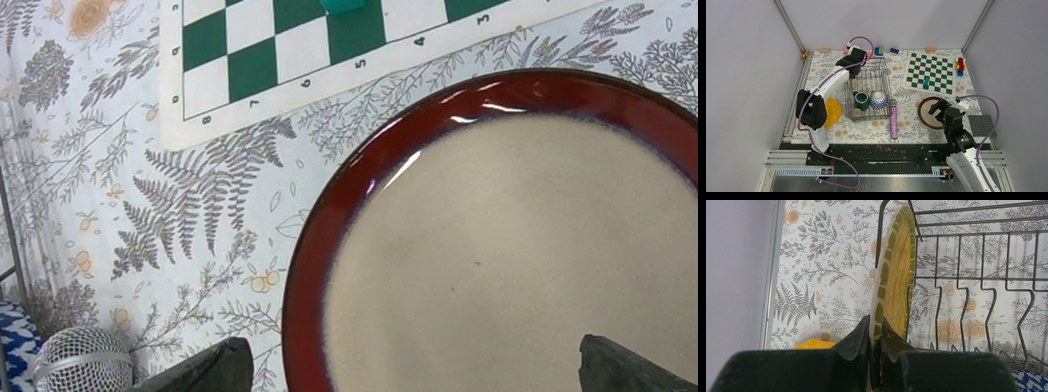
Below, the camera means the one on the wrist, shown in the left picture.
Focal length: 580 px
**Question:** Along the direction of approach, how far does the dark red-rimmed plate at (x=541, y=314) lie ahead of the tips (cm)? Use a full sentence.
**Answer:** Measured along the approach axis, the fingertips are short of the dark red-rimmed plate at (x=541, y=314) by 6.2 cm.

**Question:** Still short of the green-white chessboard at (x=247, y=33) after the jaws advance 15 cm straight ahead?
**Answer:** yes

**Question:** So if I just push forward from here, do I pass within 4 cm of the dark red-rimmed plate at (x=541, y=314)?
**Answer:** no

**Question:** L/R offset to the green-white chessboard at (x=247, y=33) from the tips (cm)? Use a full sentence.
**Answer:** The lateral shift required before the jaws line up with the green-white chessboard at (x=247, y=33) is 11.1 cm left.

